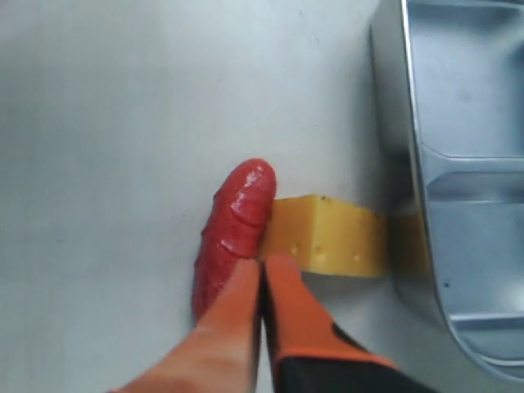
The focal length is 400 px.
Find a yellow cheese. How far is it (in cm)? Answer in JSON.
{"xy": [333, 237], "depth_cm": 18.1}
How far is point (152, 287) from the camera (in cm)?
20.4
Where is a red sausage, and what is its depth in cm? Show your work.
Location: (242, 202)
Endpoints: (202, 231), (257, 249)
Size in pixels = √((257 - 202)² + (249 - 231)²) = 58 px
Physical size ≈ 2.9 cm
Distance = focal length · physical size / size in pixels = 400 · 2.9 / 58 = 20.0 cm
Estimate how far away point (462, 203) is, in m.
0.230
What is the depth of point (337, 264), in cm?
18.1
